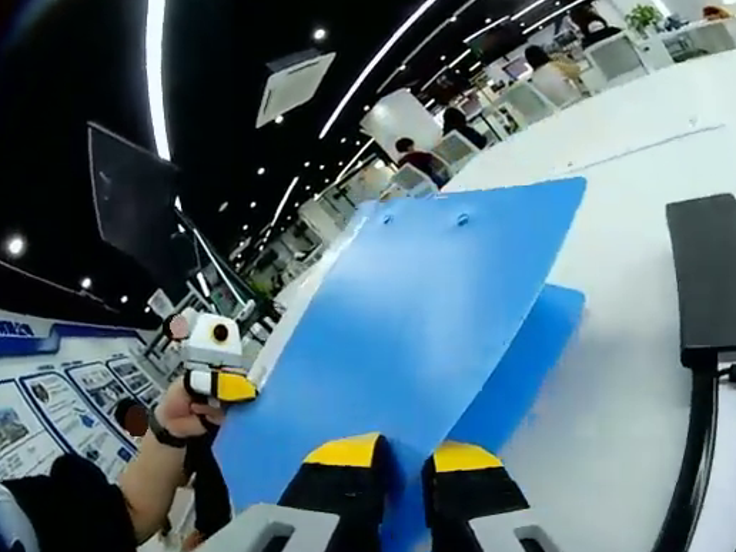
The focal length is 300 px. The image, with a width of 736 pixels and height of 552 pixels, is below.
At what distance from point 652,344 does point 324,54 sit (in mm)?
3911

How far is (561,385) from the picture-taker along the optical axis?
0.131 metres

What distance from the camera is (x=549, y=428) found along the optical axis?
4.58 inches

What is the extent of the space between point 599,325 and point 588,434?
0.071 m

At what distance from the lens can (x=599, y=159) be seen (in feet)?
0.945

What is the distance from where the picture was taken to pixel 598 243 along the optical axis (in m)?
0.190

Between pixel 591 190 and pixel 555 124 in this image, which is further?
pixel 555 124

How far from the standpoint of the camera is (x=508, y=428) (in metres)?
0.135

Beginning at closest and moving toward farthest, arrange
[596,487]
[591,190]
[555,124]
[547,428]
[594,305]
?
[596,487] < [547,428] < [594,305] < [591,190] < [555,124]

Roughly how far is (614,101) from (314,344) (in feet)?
2.472

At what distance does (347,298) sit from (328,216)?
5.358 metres

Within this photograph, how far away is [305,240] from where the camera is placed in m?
5.688

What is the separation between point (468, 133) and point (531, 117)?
0.666m

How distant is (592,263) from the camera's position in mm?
181

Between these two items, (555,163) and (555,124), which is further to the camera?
(555,124)

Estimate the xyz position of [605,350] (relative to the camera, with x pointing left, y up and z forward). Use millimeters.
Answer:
(-129, -38, 123)

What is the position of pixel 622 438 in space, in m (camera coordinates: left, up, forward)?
(-0.109, -0.068, 0.080)

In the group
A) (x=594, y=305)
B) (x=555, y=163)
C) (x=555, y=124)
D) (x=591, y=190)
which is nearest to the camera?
(x=594, y=305)

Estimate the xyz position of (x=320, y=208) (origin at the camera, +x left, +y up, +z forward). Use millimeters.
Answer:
(880, 1229, 5379)

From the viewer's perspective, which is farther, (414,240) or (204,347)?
(204,347)

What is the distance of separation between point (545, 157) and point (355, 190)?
519.8 cm

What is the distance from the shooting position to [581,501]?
7.4cm

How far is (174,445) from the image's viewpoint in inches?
11.94
